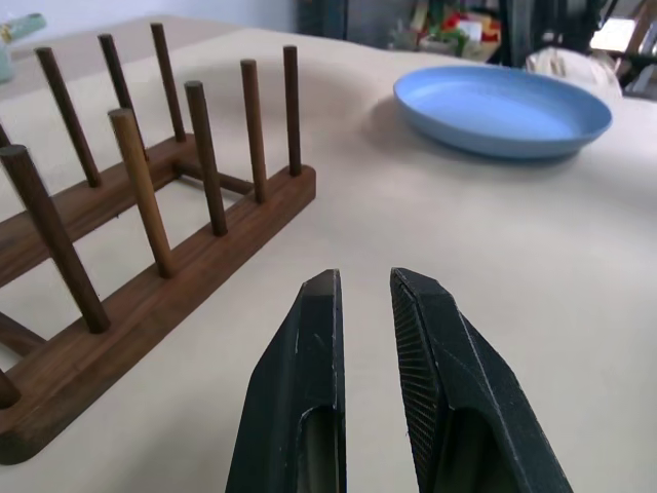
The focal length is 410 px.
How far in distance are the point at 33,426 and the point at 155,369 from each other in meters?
0.050

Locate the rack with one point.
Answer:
(134, 237)

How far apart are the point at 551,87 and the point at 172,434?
473 mm

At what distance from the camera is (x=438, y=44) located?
1.155m

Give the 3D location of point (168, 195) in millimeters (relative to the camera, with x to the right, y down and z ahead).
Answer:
(-118, -39, 299)

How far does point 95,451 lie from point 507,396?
163 mm

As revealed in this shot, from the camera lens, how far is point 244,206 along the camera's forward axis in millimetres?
248

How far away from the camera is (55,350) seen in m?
0.164

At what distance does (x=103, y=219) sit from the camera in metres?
0.265

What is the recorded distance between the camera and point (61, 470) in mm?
152

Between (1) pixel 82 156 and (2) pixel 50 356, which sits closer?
(2) pixel 50 356

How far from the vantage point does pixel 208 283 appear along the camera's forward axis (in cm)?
21.3

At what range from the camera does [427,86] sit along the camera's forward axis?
17.53 inches

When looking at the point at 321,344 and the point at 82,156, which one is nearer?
the point at 321,344

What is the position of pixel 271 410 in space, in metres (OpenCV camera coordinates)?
(-0.009, 0.025, 0.061)

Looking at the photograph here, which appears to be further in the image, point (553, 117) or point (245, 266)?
point (553, 117)

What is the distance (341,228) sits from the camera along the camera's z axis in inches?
10.57

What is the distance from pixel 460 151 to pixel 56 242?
0.309 m
